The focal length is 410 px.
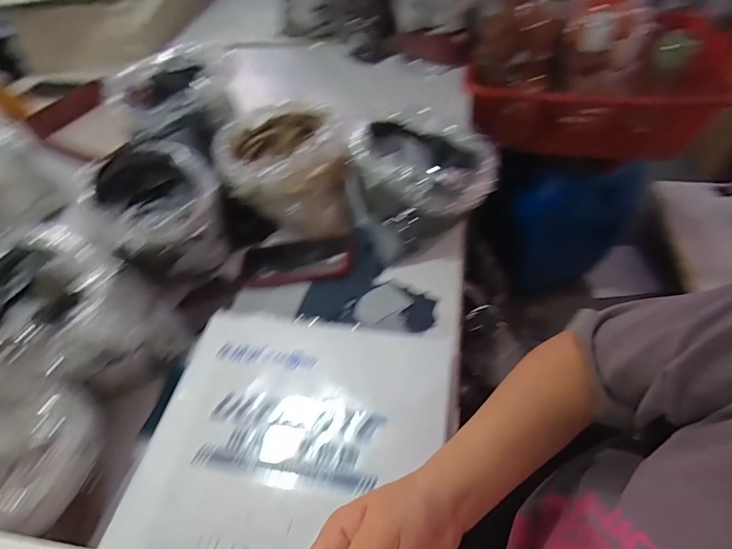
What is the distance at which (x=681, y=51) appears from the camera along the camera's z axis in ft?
2.869

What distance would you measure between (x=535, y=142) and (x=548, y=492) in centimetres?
85.7

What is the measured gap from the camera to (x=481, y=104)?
0.923 metres

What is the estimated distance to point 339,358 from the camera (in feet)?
1.583

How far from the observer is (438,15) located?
38.78 inches

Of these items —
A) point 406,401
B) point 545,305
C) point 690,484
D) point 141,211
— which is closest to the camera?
point 690,484

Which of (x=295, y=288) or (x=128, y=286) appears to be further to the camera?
(x=295, y=288)

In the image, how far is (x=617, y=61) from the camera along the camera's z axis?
86.5 cm

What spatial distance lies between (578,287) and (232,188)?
4.128ft

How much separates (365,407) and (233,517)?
0.532 feet

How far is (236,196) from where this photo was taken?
0.628m

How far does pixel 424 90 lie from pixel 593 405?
3.044ft

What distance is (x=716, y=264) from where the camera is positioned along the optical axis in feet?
4.439

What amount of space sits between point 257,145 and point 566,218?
938 mm

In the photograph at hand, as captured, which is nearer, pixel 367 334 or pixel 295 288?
pixel 367 334

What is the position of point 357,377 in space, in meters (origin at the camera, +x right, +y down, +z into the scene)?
(-0.009, 0.119, 0.472)

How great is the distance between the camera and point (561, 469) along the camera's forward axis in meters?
0.371

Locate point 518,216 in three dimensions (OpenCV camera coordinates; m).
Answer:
(0.438, -0.166, 1.174)

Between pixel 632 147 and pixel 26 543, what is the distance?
1213 millimetres

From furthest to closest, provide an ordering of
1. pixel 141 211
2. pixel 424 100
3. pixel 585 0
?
1. pixel 424 100
2. pixel 585 0
3. pixel 141 211

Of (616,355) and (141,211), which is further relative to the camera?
(141,211)

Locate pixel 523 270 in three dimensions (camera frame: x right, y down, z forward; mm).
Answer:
(533, -13, 1383)

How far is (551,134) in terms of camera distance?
958 mm
